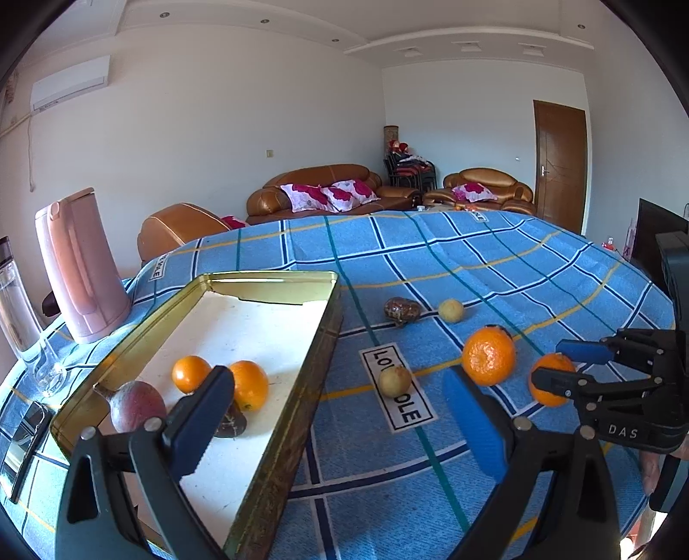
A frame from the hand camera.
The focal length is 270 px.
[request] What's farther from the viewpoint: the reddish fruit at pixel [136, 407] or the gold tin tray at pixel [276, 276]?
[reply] gold tin tray
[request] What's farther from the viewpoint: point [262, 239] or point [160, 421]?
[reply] point [262, 239]
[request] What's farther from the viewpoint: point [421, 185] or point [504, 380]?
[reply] point [421, 185]
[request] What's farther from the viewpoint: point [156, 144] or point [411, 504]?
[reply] point [156, 144]
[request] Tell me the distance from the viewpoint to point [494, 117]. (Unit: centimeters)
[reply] 274.6
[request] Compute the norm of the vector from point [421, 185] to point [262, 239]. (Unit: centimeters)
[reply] 372.9
